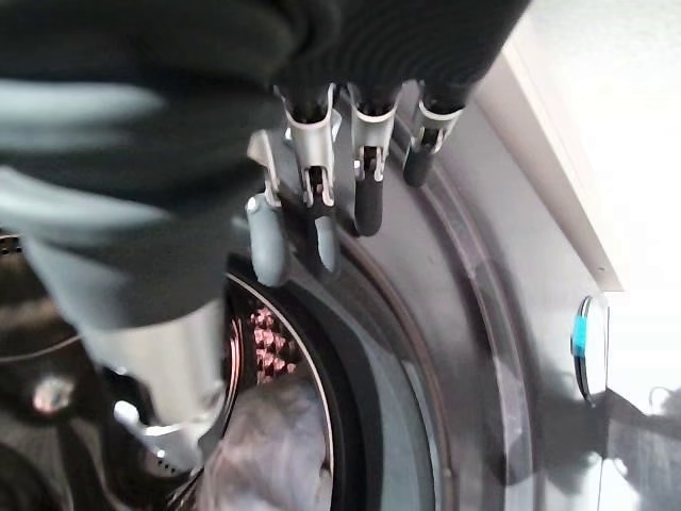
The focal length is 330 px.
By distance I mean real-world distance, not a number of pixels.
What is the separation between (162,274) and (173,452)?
0.060 metres

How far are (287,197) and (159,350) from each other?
0.302 ft

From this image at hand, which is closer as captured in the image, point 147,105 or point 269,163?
point 147,105

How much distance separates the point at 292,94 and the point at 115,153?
0.191 feet

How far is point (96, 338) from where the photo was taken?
0.067 m

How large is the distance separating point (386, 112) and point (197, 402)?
0.109m

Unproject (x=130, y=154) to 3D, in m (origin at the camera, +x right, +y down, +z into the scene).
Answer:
(-0.028, -0.017, 0.048)

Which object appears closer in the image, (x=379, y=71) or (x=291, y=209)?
(x=379, y=71)

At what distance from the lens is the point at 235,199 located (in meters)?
0.063

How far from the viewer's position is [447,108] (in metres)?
0.110

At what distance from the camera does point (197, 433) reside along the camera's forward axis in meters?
0.092

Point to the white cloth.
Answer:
(272, 446)

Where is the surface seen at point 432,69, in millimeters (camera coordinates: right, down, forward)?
(22, -41, 68)

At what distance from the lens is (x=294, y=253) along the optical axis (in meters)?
0.154

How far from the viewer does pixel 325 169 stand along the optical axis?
126mm

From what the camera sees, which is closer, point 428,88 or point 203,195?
point 203,195

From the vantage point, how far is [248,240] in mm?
159

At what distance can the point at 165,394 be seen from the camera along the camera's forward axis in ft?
0.262
